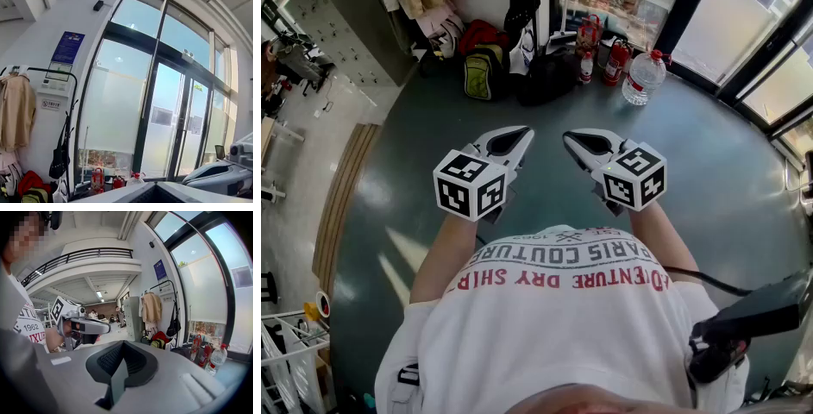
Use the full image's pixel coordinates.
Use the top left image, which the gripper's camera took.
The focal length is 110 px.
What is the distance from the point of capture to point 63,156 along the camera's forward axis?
1009 mm

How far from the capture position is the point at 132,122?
1.798 meters

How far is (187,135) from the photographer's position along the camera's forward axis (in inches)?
75.44

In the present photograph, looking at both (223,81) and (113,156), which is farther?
(223,81)

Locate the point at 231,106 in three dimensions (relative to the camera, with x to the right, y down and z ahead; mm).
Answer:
(2988, -59, 2240)

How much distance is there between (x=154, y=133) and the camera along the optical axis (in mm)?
1803

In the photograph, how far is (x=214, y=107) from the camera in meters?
2.164

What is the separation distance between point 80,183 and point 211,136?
298.0 cm

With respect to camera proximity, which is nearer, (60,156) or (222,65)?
(60,156)

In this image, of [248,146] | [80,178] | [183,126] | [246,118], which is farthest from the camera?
[246,118]

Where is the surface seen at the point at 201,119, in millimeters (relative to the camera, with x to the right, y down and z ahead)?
(1700, 348, 2060)

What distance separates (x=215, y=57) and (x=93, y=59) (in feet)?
9.853

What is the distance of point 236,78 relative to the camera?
2.281 m

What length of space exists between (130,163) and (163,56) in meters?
2.079

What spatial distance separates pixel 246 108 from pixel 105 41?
4372mm

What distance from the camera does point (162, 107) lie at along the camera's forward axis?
1905 mm

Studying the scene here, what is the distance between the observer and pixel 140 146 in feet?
5.567
